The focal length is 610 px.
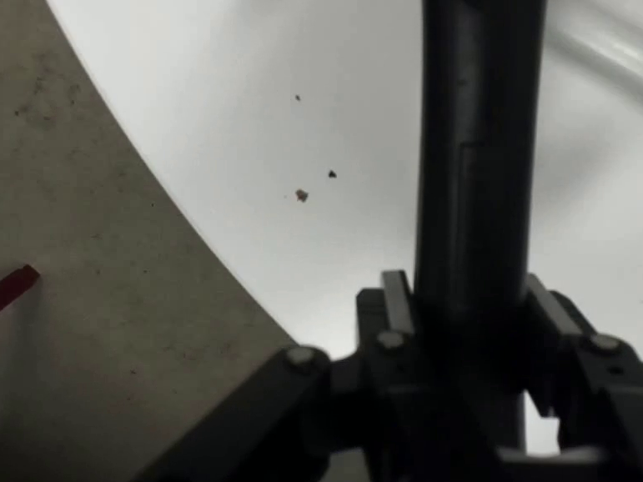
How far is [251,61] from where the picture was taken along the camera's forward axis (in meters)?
0.218

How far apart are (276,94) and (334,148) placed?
2.8 cm

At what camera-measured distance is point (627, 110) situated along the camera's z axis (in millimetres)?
200

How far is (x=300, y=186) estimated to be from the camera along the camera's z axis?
0.751 feet

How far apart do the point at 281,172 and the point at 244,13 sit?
56 mm

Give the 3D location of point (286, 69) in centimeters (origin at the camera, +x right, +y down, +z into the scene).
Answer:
(-1.2, -6.0, 21.7)

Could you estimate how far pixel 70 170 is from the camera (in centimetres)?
102.9

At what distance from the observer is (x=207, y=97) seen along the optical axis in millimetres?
225

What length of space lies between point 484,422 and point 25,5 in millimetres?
1031

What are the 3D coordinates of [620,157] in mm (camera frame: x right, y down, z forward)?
(102, -29, 205)

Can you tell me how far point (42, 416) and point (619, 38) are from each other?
1.303 meters

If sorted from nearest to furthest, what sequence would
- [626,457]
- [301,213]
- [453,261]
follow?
[626,457]
[453,261]
[301,213]

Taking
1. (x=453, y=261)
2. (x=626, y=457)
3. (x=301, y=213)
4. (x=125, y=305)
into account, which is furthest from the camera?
(x=125, y=305)

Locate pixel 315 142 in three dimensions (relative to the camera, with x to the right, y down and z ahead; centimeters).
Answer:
(-0.2, -3.6, 22.3)

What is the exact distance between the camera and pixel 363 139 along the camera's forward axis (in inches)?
8.64

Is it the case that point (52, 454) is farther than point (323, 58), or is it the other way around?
point (52, 454)

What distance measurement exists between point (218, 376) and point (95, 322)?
24.4cm

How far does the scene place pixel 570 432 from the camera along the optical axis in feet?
0.408

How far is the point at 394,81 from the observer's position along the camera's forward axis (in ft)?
0.693

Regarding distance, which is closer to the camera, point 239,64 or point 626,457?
point 626,457

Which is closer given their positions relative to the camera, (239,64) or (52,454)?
(239,64)

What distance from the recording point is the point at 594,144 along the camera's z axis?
206mm

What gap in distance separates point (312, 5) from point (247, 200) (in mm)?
74
